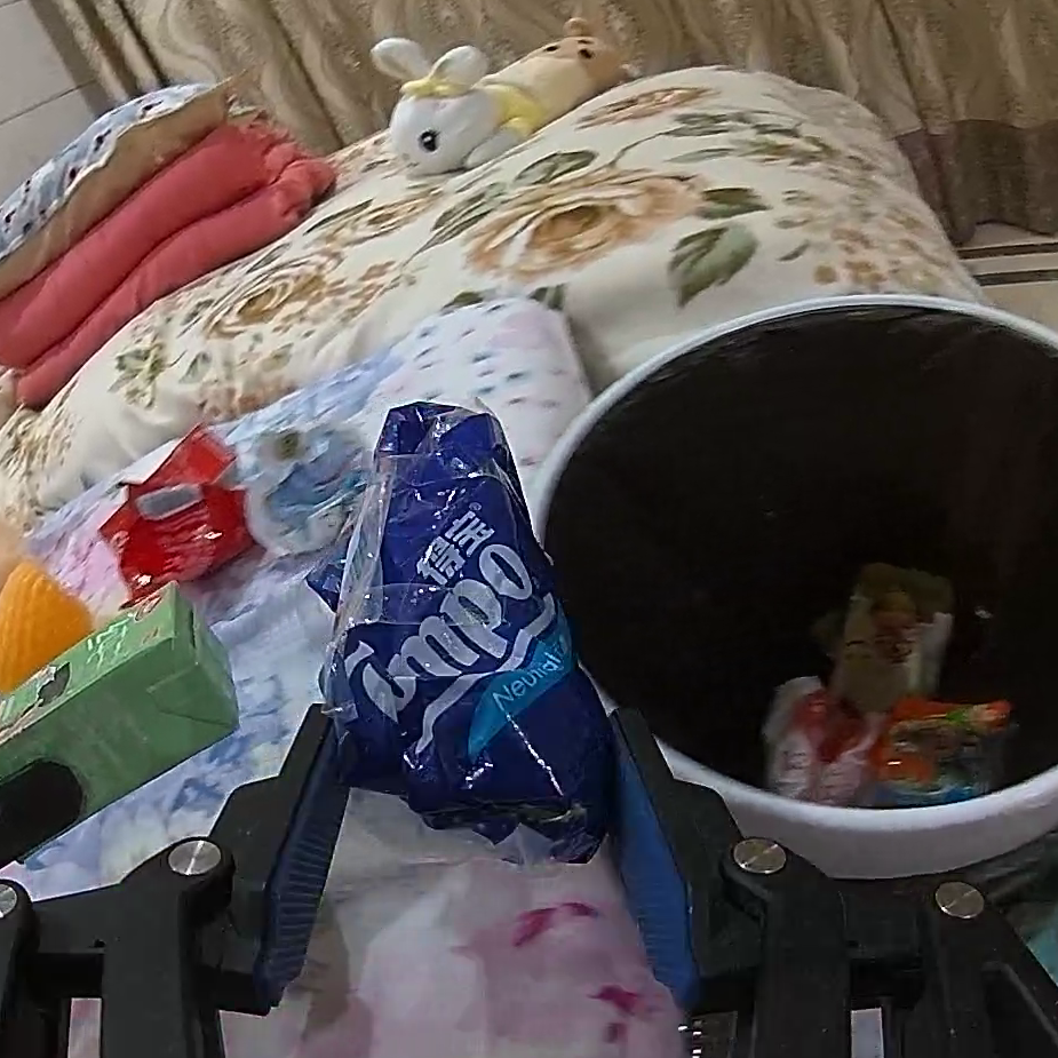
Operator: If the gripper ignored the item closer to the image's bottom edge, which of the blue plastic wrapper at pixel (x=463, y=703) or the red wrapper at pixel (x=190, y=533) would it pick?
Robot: the red wrapper
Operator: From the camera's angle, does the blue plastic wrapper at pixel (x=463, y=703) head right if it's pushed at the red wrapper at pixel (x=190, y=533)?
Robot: no
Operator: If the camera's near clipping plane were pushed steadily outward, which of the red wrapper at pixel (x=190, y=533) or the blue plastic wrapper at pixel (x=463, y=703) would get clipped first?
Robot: the blue plastic wrapper
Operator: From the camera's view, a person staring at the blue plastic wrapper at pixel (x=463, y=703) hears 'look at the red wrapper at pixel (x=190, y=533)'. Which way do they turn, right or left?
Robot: left
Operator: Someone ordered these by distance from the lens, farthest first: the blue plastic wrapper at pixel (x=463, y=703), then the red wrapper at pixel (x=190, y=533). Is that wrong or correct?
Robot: wrong
